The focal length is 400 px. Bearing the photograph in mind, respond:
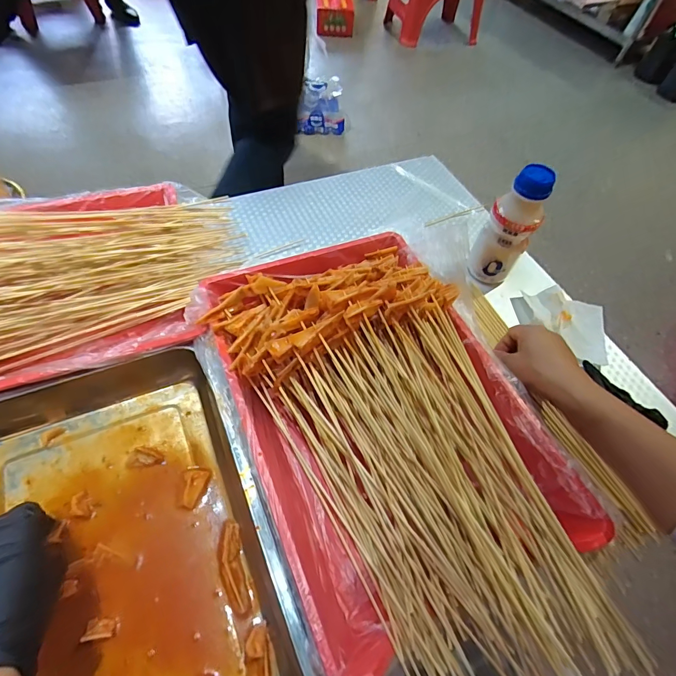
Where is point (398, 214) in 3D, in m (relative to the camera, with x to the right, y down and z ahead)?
(0.100, -0.203, 0.653)

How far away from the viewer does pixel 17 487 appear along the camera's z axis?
0.37 metres

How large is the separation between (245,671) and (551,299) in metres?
0.54

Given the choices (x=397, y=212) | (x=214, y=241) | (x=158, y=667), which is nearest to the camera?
(x=158, y=667)

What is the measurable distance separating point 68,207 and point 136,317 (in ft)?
0.63

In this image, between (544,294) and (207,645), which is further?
(544,294)

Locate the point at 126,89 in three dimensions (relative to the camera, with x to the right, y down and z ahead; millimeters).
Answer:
(-1067, -1253, 2004)

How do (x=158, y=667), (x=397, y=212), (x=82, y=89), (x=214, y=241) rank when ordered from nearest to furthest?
(x=158, y=667) < (x=214, y=241) < (x=397, y=212) < (x=82, y=89)

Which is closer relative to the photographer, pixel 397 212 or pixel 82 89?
pixel 397 212

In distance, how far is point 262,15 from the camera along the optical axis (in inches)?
35.08

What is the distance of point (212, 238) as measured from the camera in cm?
51.7

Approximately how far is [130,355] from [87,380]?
0.08m

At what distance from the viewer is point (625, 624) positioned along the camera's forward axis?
0.31 meters

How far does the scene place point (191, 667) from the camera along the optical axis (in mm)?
310

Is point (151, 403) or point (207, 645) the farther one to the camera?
point (151, 403)

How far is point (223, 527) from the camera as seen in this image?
359 mm

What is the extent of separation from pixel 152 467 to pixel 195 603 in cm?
12.6

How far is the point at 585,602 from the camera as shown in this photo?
12.35 inches

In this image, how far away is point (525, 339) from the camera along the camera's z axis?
41.8cm

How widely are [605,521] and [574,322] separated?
282 mm

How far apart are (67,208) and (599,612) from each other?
69.6 centimetres

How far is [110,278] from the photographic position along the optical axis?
1.517 ft

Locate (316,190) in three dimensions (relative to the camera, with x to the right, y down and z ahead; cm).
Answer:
(-3.6, -24.4, 65.9)
